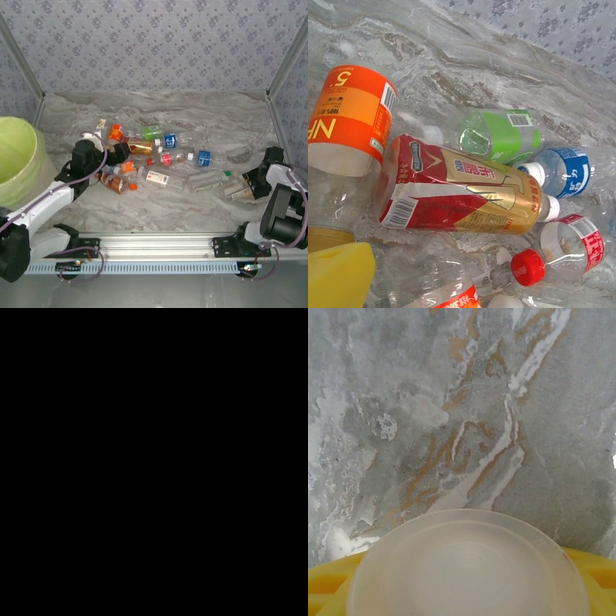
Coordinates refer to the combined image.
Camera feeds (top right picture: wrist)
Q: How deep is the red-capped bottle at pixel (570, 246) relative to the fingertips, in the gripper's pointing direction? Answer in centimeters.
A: The red-capped bottle at pixel (570, 246) is 13.0cm ahead.
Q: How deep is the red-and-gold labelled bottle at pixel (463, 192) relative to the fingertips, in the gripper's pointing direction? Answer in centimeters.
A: The red-and-gold labelled bottle at pixel (463, 192) is 10.1cm ahead.
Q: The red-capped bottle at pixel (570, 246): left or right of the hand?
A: I'm going with right.
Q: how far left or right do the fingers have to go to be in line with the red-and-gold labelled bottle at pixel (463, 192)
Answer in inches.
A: 1.2in left, approximately.
